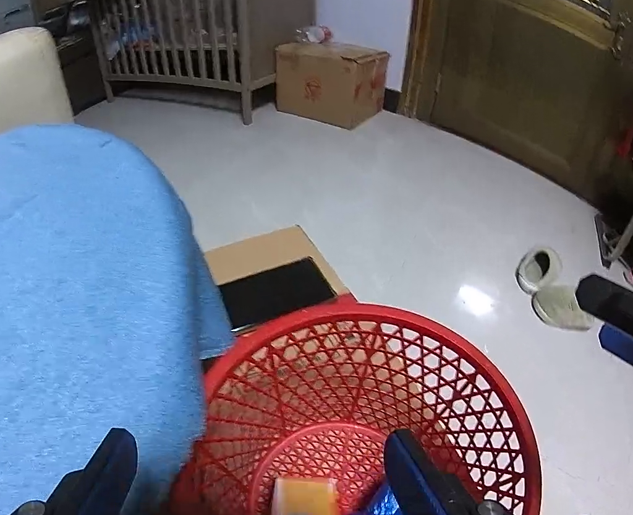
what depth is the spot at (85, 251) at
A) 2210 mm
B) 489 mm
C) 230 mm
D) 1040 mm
C)
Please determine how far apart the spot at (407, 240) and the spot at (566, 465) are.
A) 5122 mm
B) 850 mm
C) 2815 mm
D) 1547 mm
B)
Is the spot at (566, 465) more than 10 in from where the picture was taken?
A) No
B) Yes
B)
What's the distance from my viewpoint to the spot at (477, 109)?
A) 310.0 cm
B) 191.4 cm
B)
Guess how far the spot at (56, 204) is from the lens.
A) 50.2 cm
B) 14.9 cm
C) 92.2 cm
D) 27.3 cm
D)
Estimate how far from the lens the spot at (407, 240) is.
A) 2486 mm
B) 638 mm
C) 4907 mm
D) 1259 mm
D)
